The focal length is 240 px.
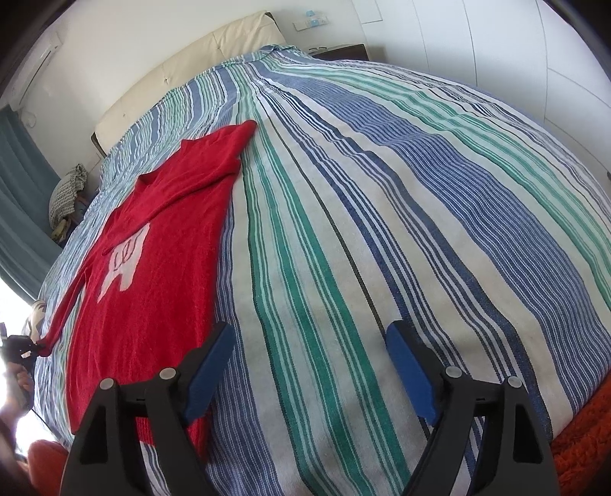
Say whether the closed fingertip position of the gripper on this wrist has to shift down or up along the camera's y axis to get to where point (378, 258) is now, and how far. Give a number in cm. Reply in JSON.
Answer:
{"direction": "up", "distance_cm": 3.9}

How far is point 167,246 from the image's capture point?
7.89 inches

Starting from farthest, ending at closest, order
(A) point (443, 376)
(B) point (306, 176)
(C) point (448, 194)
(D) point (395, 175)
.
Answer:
(B) point (306, 176)
(D) point (395, 175)
(C) point (448, 194)
(A) point (443, 376)

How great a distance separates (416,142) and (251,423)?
0.755ft

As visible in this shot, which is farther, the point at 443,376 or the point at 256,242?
the point at 256,242

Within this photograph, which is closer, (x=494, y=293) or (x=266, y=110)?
(x=494, y=293)

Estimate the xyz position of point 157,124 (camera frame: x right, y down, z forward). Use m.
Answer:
(-0.912, -0.836, 1.015)

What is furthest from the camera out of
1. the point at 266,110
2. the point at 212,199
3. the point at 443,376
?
the point at 266,110

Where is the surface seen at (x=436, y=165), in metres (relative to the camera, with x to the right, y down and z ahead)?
(0.094, -0.072, 0.145)

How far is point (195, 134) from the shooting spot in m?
0.47

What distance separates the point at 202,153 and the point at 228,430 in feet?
1.20

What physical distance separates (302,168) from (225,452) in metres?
0.22

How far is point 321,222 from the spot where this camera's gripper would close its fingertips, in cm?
6.8

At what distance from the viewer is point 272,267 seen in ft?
0.48

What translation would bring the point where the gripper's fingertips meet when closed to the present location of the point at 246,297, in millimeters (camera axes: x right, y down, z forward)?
(-39, -15, 11)

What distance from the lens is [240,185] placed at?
9.17 inches

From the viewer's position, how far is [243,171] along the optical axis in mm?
249

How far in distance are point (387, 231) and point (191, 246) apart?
0.15 meters

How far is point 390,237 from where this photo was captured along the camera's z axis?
129 mm

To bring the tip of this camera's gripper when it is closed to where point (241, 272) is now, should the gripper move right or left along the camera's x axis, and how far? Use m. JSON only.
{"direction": "left", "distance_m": 0.047}

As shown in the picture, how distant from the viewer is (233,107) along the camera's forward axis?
521 mm

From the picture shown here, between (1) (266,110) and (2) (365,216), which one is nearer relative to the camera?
(2) (365,216)

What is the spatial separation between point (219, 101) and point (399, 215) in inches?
43.70

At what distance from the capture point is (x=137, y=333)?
0.15 meters

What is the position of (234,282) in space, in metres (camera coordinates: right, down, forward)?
(-0.049, 0.013, 0.150)

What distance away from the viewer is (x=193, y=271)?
16.2 cm

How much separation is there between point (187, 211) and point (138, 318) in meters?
0.12
